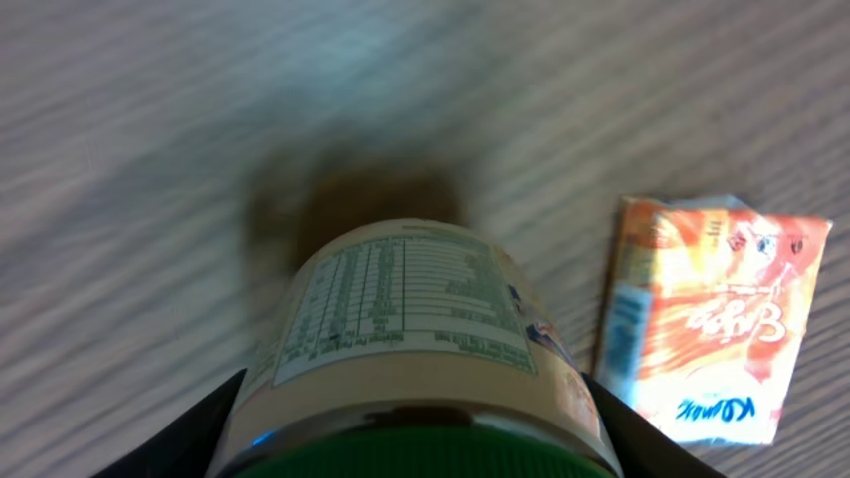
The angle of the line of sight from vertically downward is 14 deg.
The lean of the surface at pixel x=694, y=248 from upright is 87 deg.
